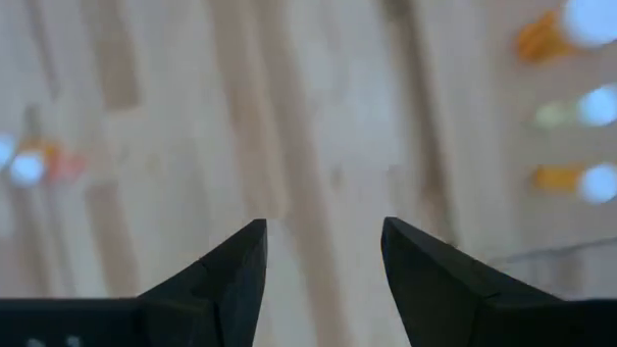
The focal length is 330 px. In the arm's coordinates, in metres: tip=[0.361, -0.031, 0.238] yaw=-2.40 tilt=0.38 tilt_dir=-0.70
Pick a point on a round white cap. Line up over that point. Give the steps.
Round white cap: at (598, 186)
Spot straight below the gripper: (317, 197)
Offset right in the image ≈ 0.200 m
Offset up in the image ≈ 0.014 m
Image right, in the arm's axes = (cos(yaw), sin(yaw)) = (cos(-2.40), sin(-2.40)) = (-0.737, -0.675)
Image up, in the arm's axes = (-sin(yaw), cos(yaw)) = (0.675, -0.737)
Move = offset right * image right + offset up * image up = 0.200 * (-0.737, -0.675) + 0.014 * (0.675, -0.737) = (-0.138, -0.145) m
New position = tip + move = (0.361, -0.031) + (-0.138, -0.145) = (0.223, -0.176) m
Distance to move = sqrt((-0.138)^2 + (-0.145)^2) = 0.200 m
Lined up before moving (within 0.02 m)? 0.200 >= 0.02, so no
